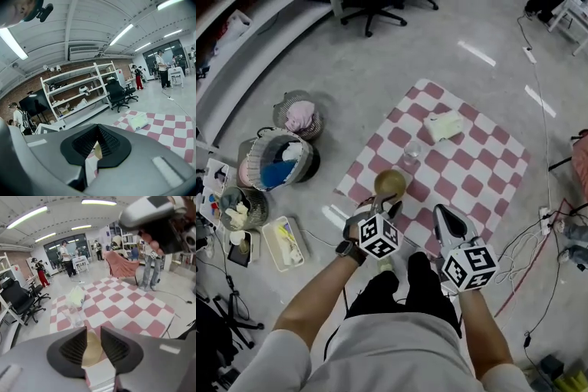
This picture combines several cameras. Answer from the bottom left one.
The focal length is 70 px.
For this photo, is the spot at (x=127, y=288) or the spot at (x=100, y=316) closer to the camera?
The spot at (x=100, y=316)

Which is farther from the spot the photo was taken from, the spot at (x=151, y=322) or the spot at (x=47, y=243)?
The spot at (x=47, y=243)

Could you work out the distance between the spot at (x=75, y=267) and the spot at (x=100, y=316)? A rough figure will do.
3.0 meters

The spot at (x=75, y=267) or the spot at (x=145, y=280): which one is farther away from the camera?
The spot at (x=75, y=267)

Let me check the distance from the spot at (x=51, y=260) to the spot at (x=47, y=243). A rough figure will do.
1.4 meters

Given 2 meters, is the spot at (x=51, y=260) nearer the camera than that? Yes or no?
No

